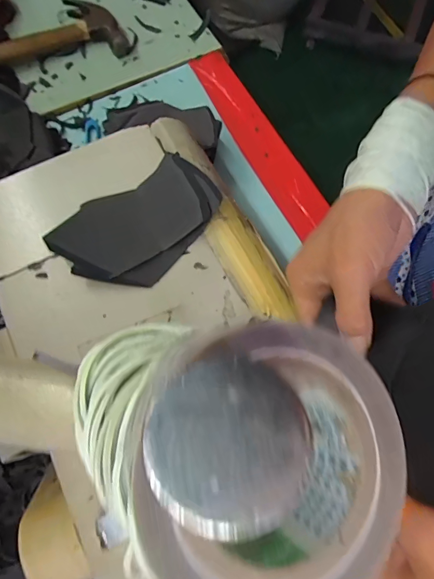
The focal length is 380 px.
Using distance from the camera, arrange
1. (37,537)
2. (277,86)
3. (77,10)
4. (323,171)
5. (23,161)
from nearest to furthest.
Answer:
(37,537) < (23,161) < (77,10) < (323,171) < (277,86)

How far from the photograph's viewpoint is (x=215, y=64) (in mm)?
592

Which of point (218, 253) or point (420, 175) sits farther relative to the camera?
point (218, 253)

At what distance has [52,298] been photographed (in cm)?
30.8

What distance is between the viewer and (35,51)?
0.576 m

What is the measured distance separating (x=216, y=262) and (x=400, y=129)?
0.525ft

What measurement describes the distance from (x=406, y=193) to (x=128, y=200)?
21.7cm

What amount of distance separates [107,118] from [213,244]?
0.302 meters

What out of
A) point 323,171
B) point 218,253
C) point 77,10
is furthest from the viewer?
point 323,171

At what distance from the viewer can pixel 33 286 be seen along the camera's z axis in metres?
0.311

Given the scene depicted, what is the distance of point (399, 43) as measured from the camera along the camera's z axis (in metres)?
1.442

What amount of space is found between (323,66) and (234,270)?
1492 millimetres

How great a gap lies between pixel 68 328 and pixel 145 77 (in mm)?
443

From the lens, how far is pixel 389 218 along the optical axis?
0.246 metres

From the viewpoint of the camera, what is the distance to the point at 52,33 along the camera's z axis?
582 mm

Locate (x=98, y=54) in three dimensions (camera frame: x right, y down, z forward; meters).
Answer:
(-0.181, -0.359, 0.586)

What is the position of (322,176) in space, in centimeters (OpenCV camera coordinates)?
(37.1, -39.9, 135.2)

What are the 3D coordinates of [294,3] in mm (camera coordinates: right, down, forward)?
(306, -1133, 1519)

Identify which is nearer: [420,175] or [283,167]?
[420,175]

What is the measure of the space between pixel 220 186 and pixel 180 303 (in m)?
0.118

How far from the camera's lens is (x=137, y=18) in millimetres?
619

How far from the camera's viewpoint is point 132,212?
12.78 inches
